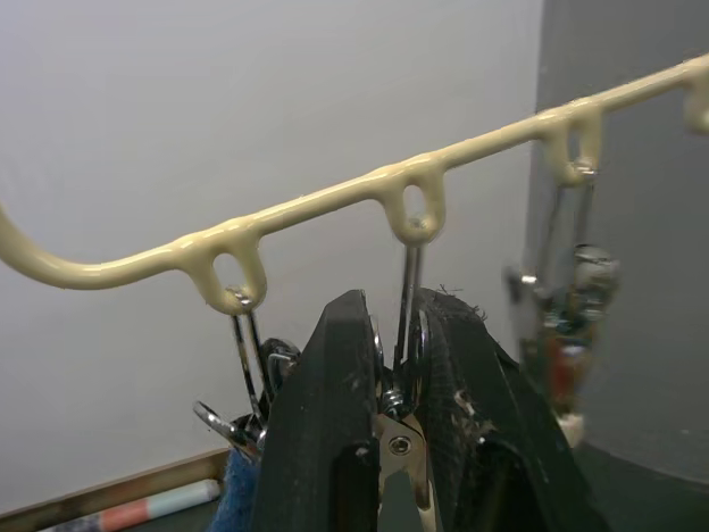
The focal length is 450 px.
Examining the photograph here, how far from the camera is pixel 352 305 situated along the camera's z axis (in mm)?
89

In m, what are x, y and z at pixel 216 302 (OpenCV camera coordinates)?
(-0.031, 0.008, 0.098)

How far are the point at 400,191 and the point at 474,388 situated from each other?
4.7 cm

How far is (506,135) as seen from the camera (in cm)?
10.1

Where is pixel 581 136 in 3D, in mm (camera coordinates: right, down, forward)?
(55, -31, 107)

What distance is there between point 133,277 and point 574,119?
10.2cm

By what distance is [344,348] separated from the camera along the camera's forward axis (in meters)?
0.076

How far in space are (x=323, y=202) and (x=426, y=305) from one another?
0.101 feet

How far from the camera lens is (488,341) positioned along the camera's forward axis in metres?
0.077

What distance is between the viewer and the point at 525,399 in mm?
68

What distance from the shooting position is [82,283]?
0.288 ft

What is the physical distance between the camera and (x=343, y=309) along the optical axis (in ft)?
0.287

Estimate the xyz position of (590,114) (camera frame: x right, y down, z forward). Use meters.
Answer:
(0.055, -0.035, 0.103)

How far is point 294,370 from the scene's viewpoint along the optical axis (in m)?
0.075

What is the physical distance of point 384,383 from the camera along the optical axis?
0.295 ft
